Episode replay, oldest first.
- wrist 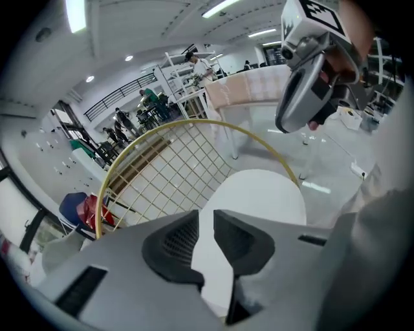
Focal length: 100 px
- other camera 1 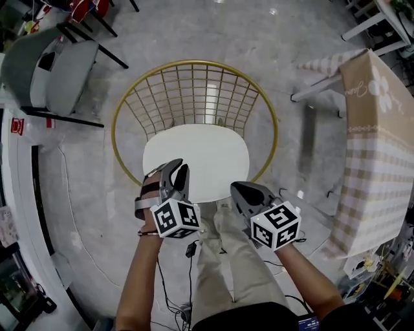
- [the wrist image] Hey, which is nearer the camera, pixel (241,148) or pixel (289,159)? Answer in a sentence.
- That's pixel (289,159).
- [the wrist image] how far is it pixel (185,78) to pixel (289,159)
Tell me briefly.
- Somewhere around 10.2 feet.
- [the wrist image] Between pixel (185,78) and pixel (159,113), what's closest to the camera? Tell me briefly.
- Pixel (185,78), it seems.
